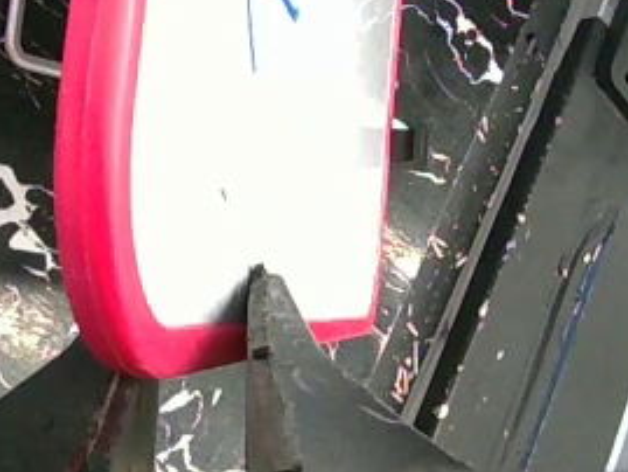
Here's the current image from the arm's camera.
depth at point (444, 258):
16.4 in
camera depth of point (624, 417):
19.3 in
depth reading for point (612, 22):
19.2 in
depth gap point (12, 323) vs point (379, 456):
7.7 in
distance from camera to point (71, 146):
3.1 in
